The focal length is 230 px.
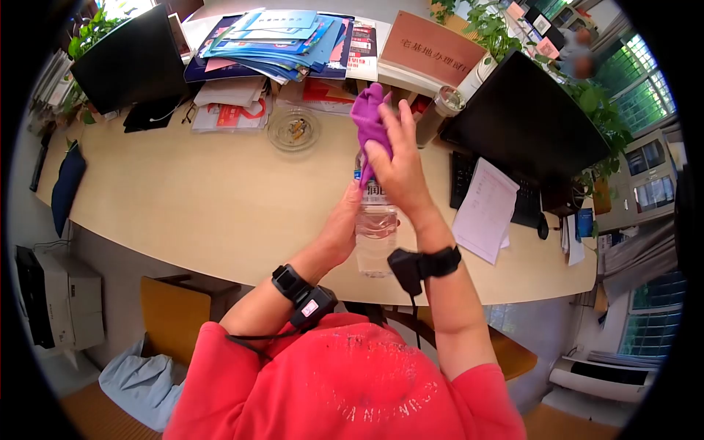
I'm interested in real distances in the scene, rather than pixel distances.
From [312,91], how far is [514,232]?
2.475 ft

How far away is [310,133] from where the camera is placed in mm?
536

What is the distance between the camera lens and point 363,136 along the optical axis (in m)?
0.284

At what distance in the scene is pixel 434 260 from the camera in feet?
0.901

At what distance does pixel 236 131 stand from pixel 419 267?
0.528m

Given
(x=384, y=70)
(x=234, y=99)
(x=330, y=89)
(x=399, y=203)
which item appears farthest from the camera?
(x=330, y=89)

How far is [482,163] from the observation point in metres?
0.560

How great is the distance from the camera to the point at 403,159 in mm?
257

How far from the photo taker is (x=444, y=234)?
0.884ft

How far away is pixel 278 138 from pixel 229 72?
21.5 centimetres

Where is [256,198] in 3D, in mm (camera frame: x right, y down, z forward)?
(-218, -43, 482)

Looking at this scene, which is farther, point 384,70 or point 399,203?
point 384,70

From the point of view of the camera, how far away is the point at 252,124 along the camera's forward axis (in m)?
0.516

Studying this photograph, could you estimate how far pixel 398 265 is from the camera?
29.0 cm

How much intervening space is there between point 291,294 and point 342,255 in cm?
9.0

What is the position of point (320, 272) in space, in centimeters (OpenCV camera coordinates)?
(-4.3, 7.4, 30.2)

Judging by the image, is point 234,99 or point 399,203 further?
point 234,99

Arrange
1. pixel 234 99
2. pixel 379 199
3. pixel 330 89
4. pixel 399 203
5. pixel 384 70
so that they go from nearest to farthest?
1. pixel 399 203
2. pixel 379 199
3. pixel 384 70
4. pixel 234 99
5. pixel 330 89

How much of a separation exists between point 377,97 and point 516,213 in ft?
1.984

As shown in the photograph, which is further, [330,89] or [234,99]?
[330,89]

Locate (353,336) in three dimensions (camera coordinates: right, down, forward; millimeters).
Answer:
(3, 140, 242)

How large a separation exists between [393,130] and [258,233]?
383mm

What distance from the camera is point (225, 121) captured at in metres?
0.501
